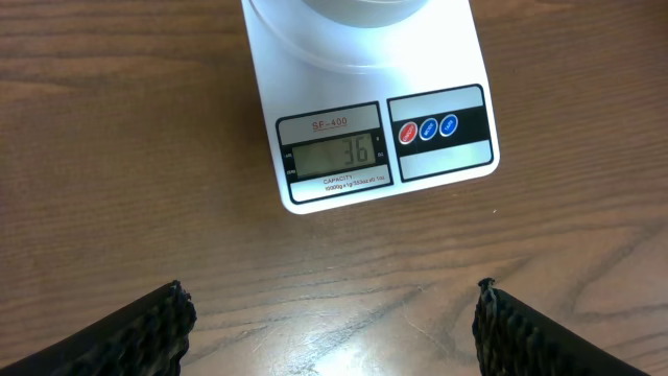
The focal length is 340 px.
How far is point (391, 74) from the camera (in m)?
0.220
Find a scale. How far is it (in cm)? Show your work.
Location: (371, 194)
Edges: (263, 109), (485, 65)
Span in pixels = √((485 − 263)² + (109 − 65)²) = 226 px
True span ≈ 15.2 cm
Distance = focal length × true span ÷ span in pixels = 340 × 15.2 ÷ 226 = 22.9 cm
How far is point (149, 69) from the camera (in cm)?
22.6
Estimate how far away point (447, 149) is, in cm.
22.6
